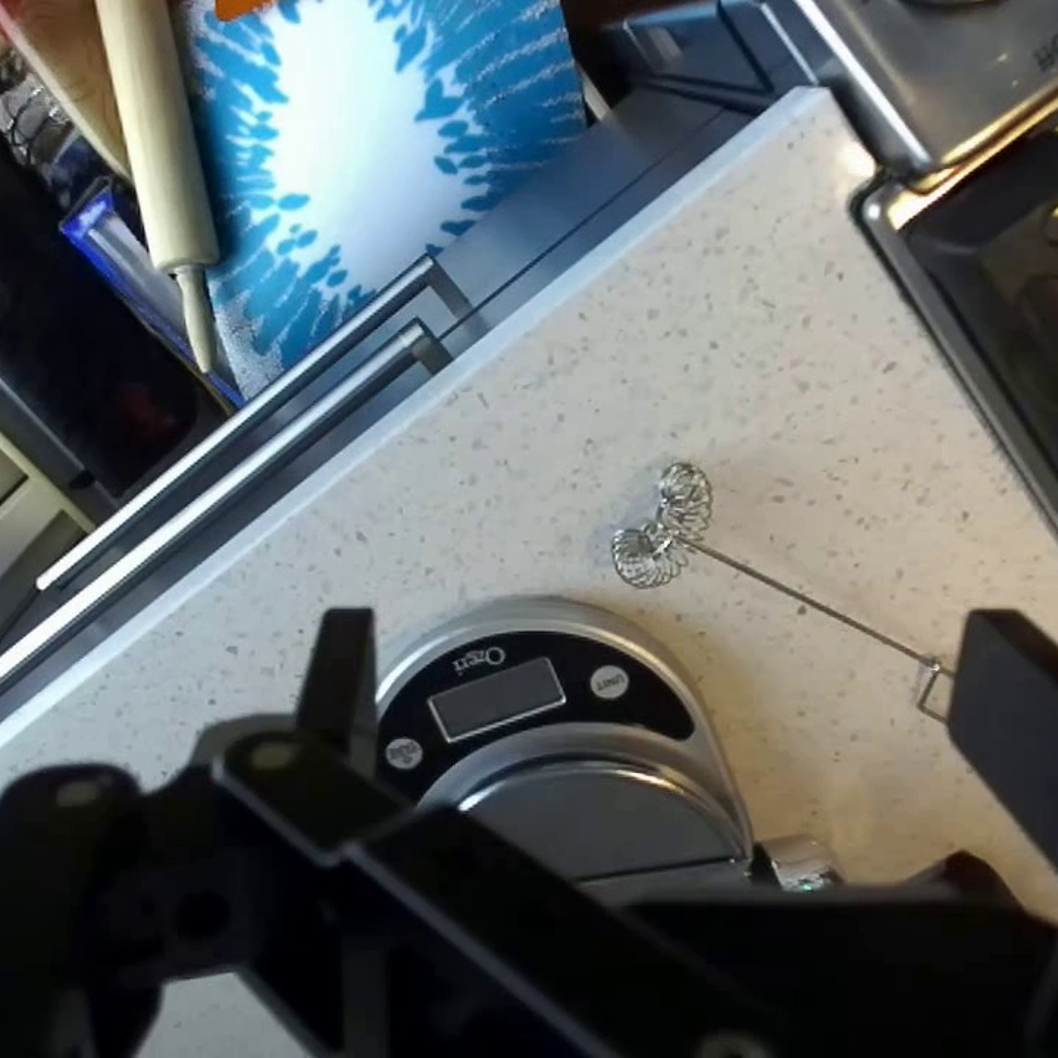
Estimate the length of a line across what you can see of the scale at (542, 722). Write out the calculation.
Physical span ≈ 16.4 cm
Opposite edges: (403, 651), (748, 825)
Apparent span = sqrt((748 - 403)^2 + (825 - 651)^2) = 386 px
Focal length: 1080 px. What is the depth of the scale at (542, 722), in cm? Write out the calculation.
Depth = focal length * physical span / apparent span = 1080 * 16.4 / 386 = 45.9 cm
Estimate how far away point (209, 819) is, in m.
0.113
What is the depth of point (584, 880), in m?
0.451
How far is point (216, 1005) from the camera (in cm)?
53.8
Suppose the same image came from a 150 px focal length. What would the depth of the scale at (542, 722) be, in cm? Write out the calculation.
Depth = focal length * physical span / apparent span = 150 * 16.4 / 386 = 6.4 cm
